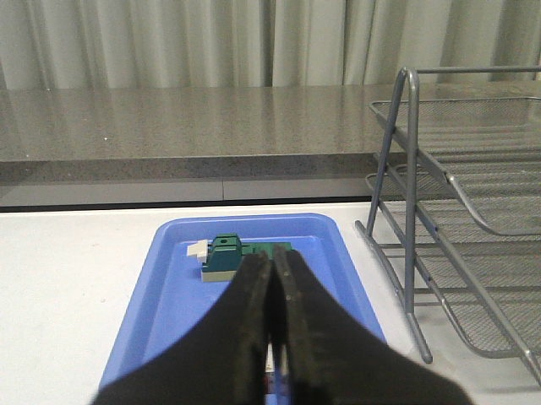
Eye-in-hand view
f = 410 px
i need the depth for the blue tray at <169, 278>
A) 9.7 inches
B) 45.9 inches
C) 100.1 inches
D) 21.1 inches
D)
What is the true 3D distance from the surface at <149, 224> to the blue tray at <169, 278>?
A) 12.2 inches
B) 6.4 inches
B)
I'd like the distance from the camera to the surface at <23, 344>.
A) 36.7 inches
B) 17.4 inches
B)
